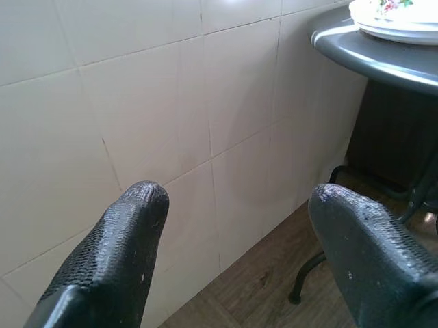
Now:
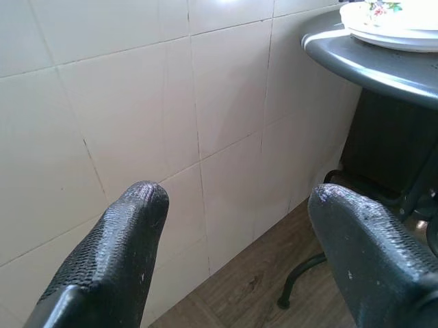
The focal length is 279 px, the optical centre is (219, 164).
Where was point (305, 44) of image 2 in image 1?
[315, 40]
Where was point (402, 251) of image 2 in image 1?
on the gripper
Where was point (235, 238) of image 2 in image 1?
[244, 235]
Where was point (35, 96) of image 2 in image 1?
[57, 96]
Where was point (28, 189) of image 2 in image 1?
[50, 188]
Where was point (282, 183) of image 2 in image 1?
[290, 179]
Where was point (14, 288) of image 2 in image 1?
[36, 286]
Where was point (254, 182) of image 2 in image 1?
[263, 178]
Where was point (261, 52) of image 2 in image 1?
[270, 50]
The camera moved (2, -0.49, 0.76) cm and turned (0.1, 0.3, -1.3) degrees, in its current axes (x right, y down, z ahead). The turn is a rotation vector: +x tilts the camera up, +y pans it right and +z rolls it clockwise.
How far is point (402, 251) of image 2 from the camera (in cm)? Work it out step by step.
Match in image 1: it moves with the camera, so can't triangulate
Depth ~ 6.2 cm
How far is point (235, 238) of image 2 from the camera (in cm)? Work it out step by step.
Match in image 1: (244, 235)
Lens distortion: small
Without the rotation = (244, 235) rotated by (-0.1, -0.3, 1.3) degrees = (241, 236)
Disparity in x = 241 - 235 = 6 px, too small to triangulate
Depth ~ 82.4 cm
